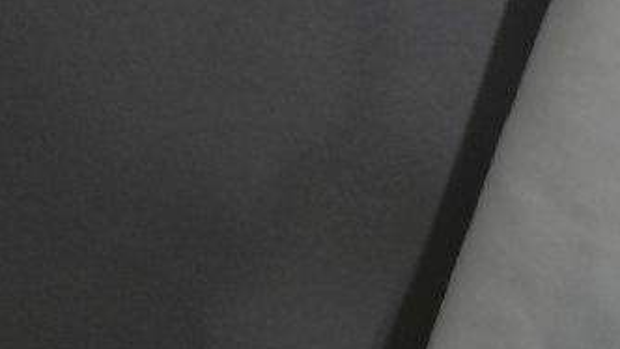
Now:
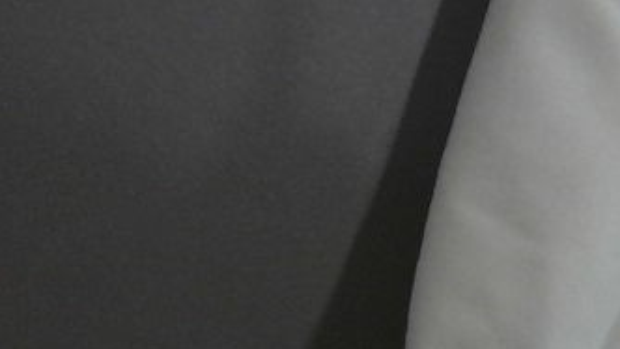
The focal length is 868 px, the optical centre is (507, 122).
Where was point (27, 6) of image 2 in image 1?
out of view
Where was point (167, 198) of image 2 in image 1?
[241, 177]
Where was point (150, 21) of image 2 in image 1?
out of view
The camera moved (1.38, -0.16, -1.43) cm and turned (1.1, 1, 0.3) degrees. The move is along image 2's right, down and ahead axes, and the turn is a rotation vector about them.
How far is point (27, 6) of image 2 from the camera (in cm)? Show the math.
In image 1: out of view, so can't triangulate
Depth: about 13.1 cm
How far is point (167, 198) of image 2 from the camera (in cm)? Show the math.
In image 1: (241, 177)
Lens distortion: small
With the camera's turn undone = (241, 177) rotated by (-1.1, -1, -0.3) degrees = (224, 196)
Disparity in x = 224 - 167 = 57 px
Pixels from centre = 224 - 507 = -283 px
Depth = (focal length * move right - pixels from centre * move ahead) / disparity = (868 * 1.38 - (-283) * (-1.43)) / 57 = (1197.84 - 404.69) / 57 = 793.15 / 57 = 13.9 cm
